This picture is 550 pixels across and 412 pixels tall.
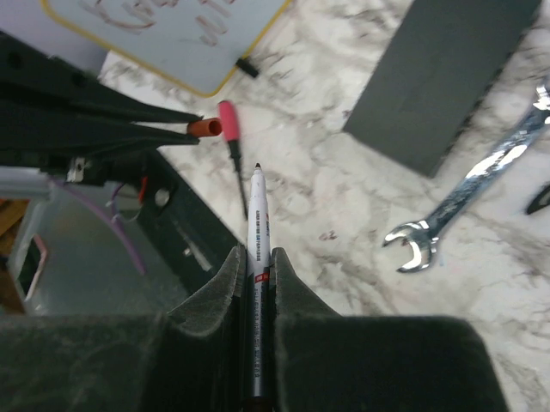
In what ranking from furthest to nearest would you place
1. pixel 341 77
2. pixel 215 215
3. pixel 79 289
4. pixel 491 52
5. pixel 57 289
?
pixel 57 289
pixel 79 289
pixel 215 215
pixel 341 77
pixel 491 52

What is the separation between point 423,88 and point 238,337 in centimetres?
29.4

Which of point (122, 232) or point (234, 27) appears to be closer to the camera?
point (234, 27)

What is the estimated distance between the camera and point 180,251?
51.3 cm

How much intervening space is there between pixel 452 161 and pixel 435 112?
0.049 meters

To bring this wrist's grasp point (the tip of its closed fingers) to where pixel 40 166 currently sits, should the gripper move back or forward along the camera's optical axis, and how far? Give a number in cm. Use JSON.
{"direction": "forward", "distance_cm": 6.6}

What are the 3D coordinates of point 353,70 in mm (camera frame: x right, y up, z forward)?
(83, 151, 368)

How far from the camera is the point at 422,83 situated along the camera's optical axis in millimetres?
304

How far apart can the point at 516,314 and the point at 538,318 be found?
0.015 meters

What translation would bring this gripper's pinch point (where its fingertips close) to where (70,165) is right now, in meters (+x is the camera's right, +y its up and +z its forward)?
(-0.144, 0.051, 0.092)

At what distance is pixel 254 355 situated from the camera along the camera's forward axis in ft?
0.322

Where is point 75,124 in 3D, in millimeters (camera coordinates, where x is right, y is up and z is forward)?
(-116, 49, 192)

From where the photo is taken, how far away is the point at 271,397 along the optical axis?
0.286 ft

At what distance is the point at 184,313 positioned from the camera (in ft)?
0.250

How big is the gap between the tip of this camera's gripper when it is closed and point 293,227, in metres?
0.258

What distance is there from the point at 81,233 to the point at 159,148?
0.288 meters

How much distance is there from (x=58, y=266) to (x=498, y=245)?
82.4cm

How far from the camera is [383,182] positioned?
0.347 meters

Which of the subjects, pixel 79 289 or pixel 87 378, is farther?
pixel 79 289

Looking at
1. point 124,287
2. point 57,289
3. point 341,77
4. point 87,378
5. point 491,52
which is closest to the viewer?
point 87,378

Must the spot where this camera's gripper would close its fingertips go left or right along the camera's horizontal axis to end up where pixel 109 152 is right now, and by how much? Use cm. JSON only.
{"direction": "left", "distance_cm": 11.3}

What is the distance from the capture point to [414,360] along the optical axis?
31mm

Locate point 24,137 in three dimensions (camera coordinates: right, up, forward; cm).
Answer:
(-13.0, 3.6, 17.1)

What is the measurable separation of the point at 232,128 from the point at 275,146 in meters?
0.066

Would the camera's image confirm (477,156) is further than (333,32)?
No

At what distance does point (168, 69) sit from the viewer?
40.9 cm

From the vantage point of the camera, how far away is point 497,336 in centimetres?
28.8
